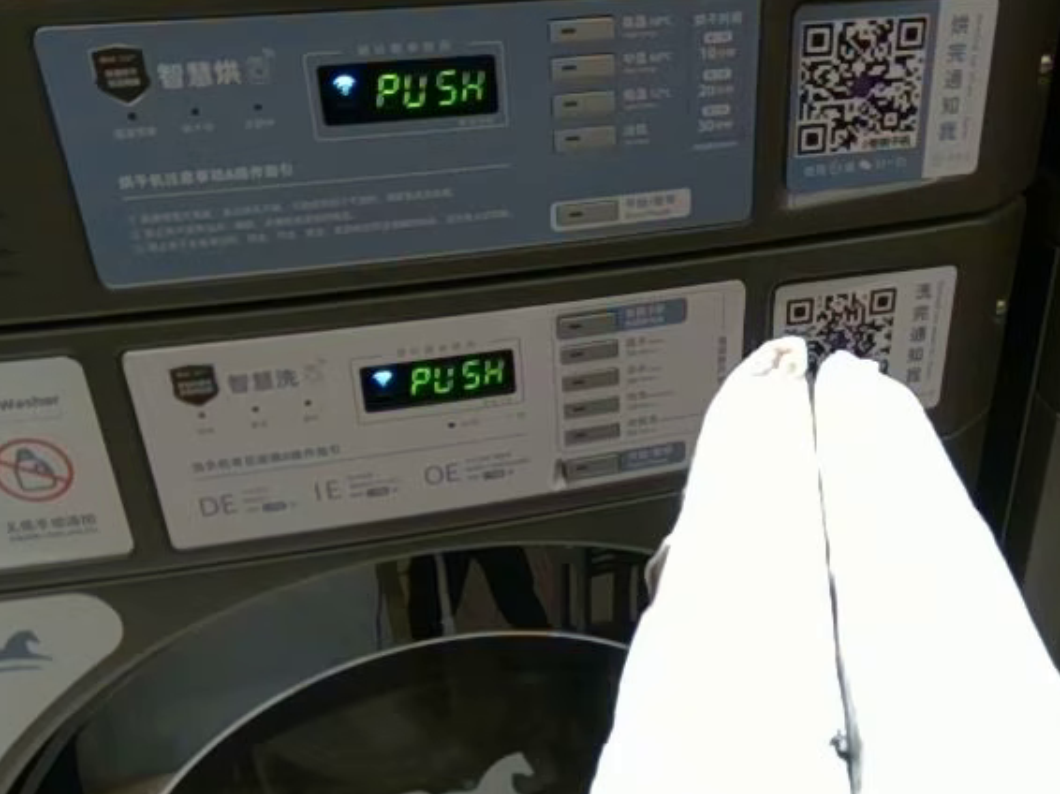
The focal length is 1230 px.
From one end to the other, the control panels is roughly 279 millimeters.
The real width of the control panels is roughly 102 millimeters.
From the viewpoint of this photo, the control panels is 498 millimeters away.
